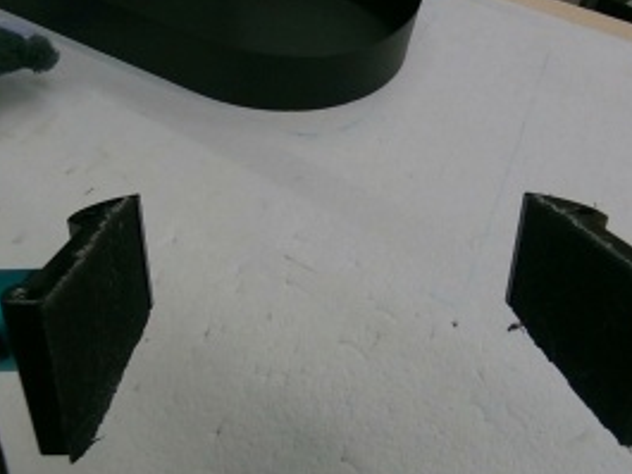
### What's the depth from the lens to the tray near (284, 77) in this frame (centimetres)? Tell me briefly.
23.7 centimeters from the camera.

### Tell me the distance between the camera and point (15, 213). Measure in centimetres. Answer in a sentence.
The camera is 19.1 centimeters from point (15, 213).

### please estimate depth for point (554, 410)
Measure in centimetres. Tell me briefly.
Looks like 17.0 centimeters.

